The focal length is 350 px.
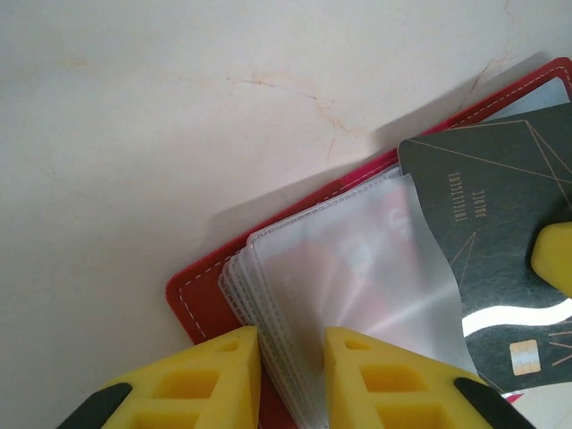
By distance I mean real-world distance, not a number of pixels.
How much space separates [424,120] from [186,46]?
0.08 m

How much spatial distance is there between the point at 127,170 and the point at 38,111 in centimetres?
2.3

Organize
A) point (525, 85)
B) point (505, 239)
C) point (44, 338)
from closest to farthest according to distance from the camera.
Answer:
point (44, 338) < point (505, 239) < point (525, 85)

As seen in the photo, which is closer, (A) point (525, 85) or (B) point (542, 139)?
(B) point (542, 139)

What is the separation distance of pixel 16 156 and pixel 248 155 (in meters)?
0.05

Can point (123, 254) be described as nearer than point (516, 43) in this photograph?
Yes

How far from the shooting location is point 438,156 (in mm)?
101

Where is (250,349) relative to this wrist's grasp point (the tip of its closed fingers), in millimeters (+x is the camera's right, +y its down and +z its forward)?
(-9, -5, -16)

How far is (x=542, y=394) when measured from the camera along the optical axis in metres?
0.14

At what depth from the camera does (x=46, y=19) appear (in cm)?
8.0

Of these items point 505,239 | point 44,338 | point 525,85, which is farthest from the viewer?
point 525,85

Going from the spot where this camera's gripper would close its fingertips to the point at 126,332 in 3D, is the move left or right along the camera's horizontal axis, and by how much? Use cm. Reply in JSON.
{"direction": "left", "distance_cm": 4.2}

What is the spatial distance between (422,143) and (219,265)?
0.07 metres

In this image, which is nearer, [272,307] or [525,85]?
[272,307]

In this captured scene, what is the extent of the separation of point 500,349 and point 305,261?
69mm

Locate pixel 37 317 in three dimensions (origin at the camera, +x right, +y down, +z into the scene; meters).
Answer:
(-0.058, 0.024, 0.082)

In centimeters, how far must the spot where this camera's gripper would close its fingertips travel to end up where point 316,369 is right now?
1.0

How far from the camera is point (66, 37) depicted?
0.08m

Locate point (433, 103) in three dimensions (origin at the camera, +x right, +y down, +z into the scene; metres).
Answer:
(0.049, -0.037, 0.117)

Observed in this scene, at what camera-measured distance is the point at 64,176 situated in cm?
8.3

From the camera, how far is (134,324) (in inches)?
3.48

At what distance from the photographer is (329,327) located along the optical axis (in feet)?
0.29

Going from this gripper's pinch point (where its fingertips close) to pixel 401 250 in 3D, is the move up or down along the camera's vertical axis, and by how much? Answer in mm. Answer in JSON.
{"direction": "up", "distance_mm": 24}

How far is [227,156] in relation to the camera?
0.312ft

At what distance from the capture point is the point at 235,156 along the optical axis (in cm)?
9.6

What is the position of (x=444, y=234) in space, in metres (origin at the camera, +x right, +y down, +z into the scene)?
(0.046, 0.006, 0.102)
